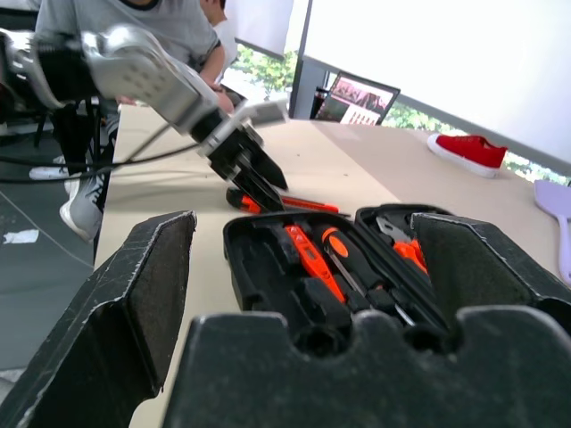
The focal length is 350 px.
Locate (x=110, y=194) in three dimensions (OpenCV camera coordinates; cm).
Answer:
(-18.7, -1.9, 38.2)

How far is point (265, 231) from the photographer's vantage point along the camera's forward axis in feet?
1.135

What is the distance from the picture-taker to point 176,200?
15.58 inches

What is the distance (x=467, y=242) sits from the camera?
76mm

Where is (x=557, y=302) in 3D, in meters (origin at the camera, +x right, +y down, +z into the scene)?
(0.046, 0.015, 0.058)

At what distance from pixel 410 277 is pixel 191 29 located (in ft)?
3.203

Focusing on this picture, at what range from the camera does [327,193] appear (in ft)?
1.576

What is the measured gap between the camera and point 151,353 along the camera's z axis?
65mm

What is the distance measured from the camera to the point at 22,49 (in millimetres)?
287

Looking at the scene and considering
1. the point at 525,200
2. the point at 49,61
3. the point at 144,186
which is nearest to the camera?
the point at 49,61

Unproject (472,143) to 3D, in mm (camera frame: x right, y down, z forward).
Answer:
(370, -134, 683)

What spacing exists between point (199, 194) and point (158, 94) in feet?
0.406

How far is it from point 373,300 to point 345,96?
39.94 inches

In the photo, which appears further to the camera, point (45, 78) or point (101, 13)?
point (101, 13)

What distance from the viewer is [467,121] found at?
881mm

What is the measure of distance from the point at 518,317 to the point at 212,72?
3.867 feet

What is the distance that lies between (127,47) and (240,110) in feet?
0.375

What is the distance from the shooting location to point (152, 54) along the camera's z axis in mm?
311

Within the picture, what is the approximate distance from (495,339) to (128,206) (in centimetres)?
37.3

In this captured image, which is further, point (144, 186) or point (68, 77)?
point (144, 186)

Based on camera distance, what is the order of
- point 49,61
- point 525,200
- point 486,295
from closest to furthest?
point 486,295 < point 49,61 < point 525,200

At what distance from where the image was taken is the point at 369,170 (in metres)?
0.589
